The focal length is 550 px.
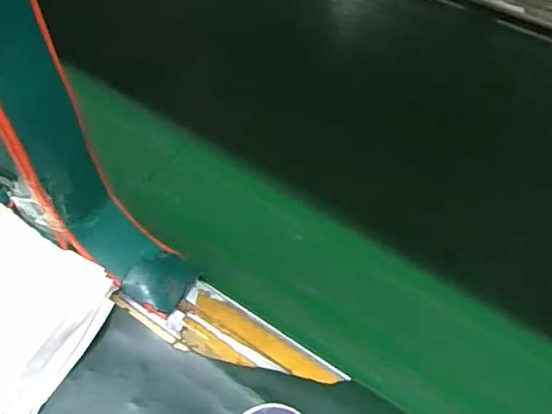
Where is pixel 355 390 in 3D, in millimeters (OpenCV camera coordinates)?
(47, 111, 324)

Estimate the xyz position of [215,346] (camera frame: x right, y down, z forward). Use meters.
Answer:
(-0.038, 0.088, 0.335)

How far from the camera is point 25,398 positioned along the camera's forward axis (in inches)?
11.78

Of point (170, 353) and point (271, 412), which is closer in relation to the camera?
point (271, 412)

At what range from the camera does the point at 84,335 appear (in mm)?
327

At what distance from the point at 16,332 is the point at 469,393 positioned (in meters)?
0.267

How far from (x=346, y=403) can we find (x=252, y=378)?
5.8 cm

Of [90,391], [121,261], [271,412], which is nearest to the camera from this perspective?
[271,412]

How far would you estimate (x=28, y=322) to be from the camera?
0.312 meters

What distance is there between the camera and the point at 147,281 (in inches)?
13.73

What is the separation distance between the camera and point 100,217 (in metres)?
0.344

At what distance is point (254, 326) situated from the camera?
347 mm

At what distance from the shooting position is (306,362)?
13.16 inches

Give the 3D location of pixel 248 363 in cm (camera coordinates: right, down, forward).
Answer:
(-1.8, 9.7, 33.0)

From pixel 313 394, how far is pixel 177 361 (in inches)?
3.33

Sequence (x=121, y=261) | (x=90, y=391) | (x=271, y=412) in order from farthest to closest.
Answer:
(x=121, y=261) > (x=90, y=391) > (x=271, y=412)

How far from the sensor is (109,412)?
30.7 cm

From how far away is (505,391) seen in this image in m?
0.315

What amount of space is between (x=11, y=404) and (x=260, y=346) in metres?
0.149

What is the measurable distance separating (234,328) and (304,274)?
0.065 meters

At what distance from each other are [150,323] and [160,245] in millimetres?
53
